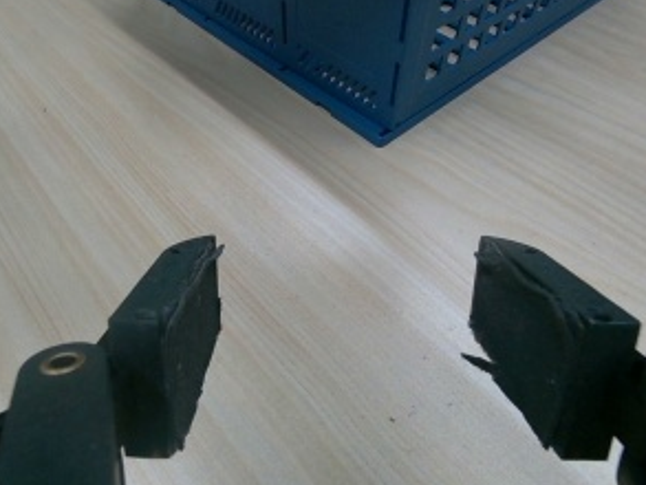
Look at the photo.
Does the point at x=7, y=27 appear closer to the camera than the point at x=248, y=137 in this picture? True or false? false
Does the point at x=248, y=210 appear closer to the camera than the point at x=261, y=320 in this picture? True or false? false
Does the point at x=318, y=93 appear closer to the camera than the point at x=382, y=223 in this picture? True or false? false
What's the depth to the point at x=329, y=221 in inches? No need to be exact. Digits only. 9
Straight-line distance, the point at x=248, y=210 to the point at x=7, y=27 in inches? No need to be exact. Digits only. 10
